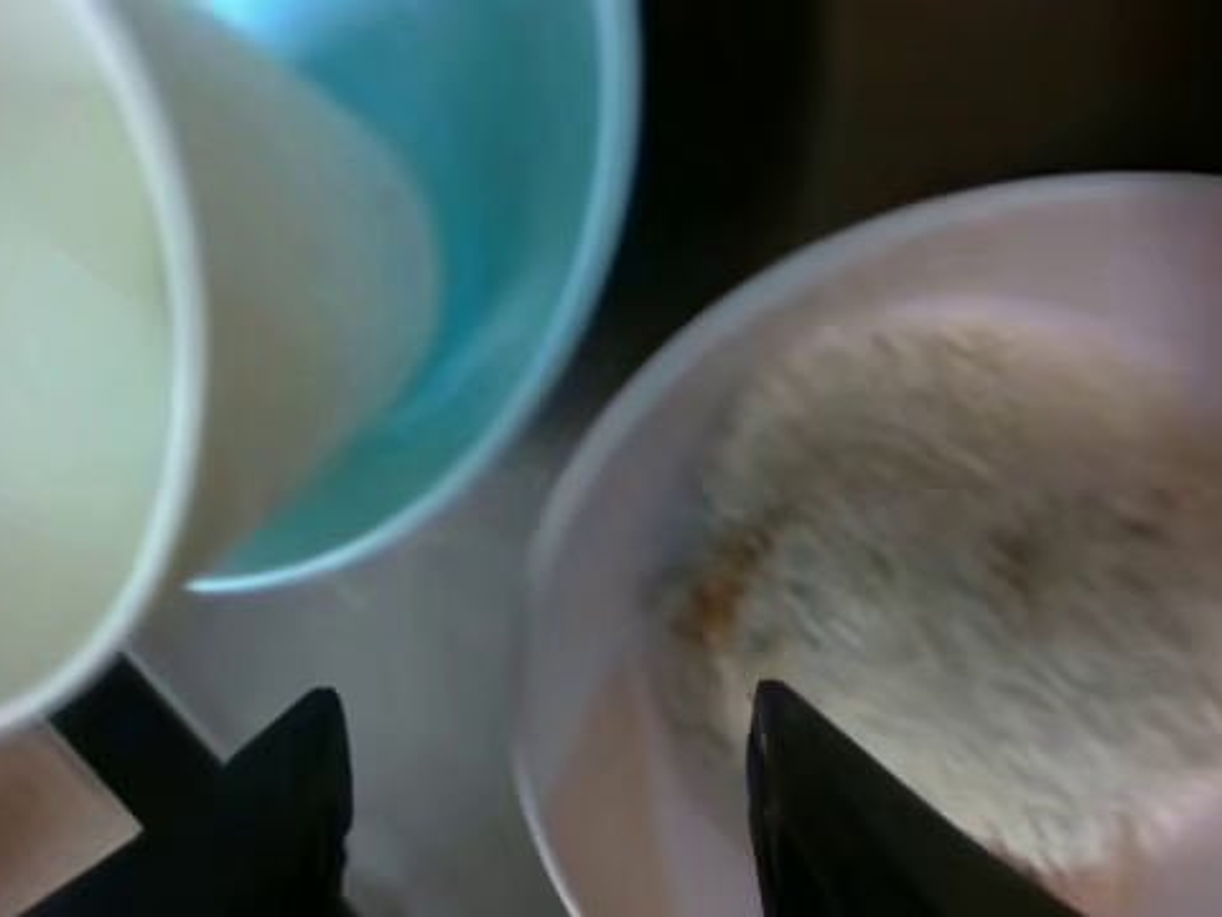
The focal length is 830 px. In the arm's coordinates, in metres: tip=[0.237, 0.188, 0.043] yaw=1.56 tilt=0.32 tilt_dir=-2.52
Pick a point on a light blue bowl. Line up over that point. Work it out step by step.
Light blue bowl: at (492, 85)
Going straight down, the gripper lands at: (586, 615)
Error right in the image ~ -0.016 m
Error up in the image ~ 0.086 m
Image right, in the arm's axes = (cos(yaw), sin(yaw)) = (cos(1.56), sin(1.56)) = (0.011, 1.000)
Image up, in the arm's axes = (-sin(yaw), cos(yaw)) = (-1.000, 0.011)
Move = error right * image right + error up * image up = -0.016 * (0.011, 1.000) + 0.086 * (-1.000, 0.011) = (-0.086, -0.015) m
Target = tip + move = (0.237, 0.188) + (-0.086, -0.015) = (0.151, 0.173) m
Length of the move = sqrt((-0.086)**2 + (-0.015)**2) = 0.087 m
Lined up before moving (within 0.02 m)? 0.087 >= 0.02, so no
